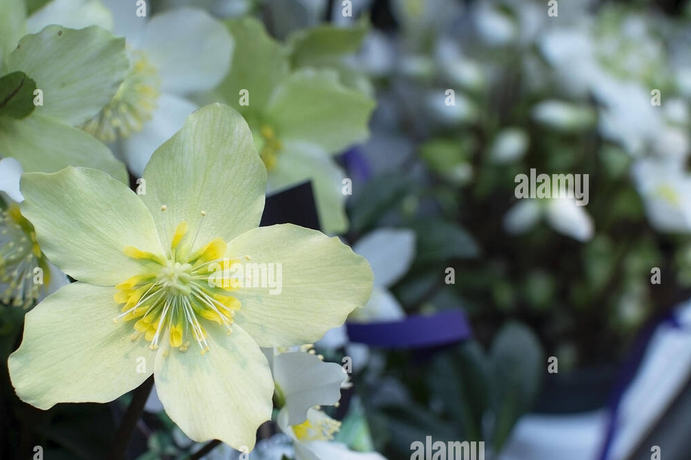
Q: Work out how far the green-veined petal seen at 206,177 is from the white hellebore flower seen at 177,283.
A: 2.4 centimeters
Q: Find the true width of the white hellebore flower seen at 177,283.
A: 7.0 centimeters
Q: With the gripper opened to 1.2 centimeters, will the white petal seen at 77,349 fit between the fingers?
A: Nope
Q: how far away is the white hellebore flower seen at 177,283 from the camera in this shot
A: 25.2 centimeters
Q: How far does the green-veined petal seen at 206,177 lie from the point of view of this shot?
A: 24.6 centimeters
Q: How wide is the green-veined petal seen at 206,177 where the fingers would close on it?
A: 2.5 centimeters
